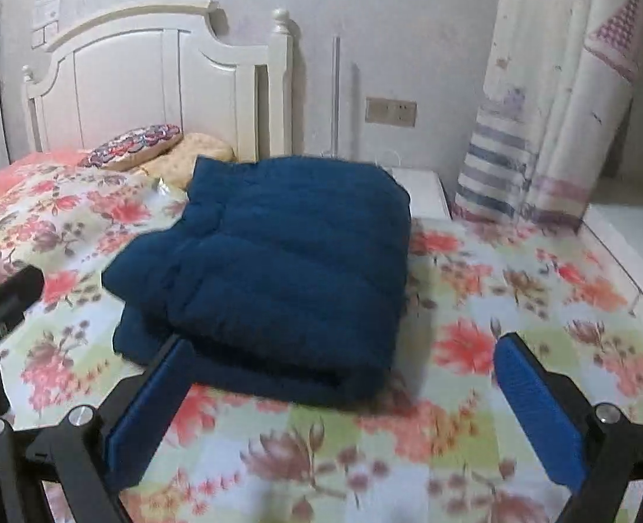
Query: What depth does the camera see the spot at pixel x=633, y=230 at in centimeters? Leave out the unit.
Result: 43.2
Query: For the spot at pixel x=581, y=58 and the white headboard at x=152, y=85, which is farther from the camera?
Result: white headboard at x=152, y=85
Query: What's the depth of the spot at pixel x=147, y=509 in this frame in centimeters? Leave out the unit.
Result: 20.5
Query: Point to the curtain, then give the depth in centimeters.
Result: x=564, y=73, 44.7 cm
